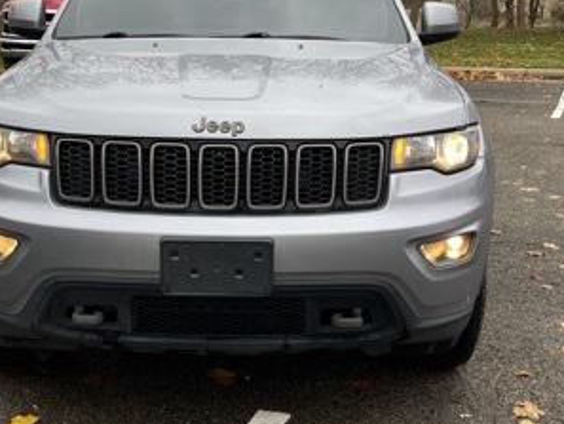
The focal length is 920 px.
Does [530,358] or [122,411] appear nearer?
[122,411]

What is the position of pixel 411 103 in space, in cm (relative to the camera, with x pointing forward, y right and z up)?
(312, 43, 36)

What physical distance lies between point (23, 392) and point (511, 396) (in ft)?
6.21

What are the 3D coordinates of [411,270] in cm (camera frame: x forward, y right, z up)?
(292, 40, -19)

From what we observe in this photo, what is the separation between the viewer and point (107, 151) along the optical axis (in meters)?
2.89

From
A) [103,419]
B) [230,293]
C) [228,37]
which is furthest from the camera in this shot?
[228,37]

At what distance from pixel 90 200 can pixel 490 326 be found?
221 centimetres

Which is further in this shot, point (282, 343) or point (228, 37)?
point (228, 37)

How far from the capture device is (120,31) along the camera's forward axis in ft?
13.4

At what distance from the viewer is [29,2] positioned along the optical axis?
14.2ft

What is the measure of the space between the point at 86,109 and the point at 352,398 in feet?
4.94

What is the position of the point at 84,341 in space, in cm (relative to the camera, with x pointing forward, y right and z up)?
(292, -63, -41)

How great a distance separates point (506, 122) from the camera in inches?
432

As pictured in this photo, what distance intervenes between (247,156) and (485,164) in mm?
901

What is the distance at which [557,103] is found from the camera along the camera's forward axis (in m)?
12.7

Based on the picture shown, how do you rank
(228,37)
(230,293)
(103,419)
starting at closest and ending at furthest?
(230,293)
(103,419)
(228,37)

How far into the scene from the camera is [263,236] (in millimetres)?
2782

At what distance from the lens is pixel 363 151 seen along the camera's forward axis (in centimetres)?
295

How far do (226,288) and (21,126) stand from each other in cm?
87

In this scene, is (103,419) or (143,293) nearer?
(143,293)

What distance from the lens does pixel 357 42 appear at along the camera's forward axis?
4006 mm

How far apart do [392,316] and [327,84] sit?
84 cm

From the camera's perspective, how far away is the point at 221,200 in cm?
289
